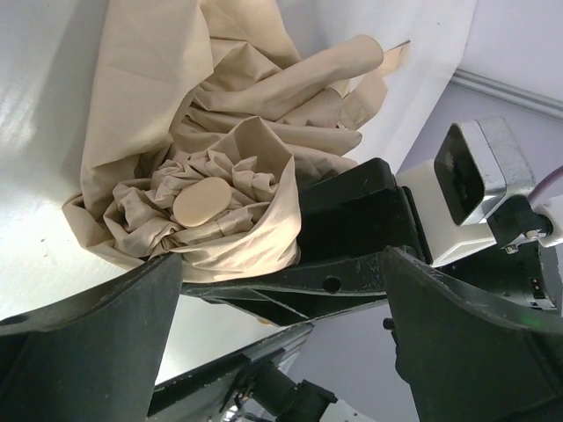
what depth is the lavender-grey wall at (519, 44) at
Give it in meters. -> The camera is 0.67 meters from the lavender-grey wall at (519, 44).
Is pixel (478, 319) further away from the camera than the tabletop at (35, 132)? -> No
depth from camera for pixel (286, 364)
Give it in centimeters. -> Roughly 79 centimeters from the viewpoint.
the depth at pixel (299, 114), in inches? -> The depth is 8 inches.
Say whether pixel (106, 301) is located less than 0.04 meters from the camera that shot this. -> No
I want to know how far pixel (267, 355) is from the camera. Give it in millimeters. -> It's 586 millimeters away.
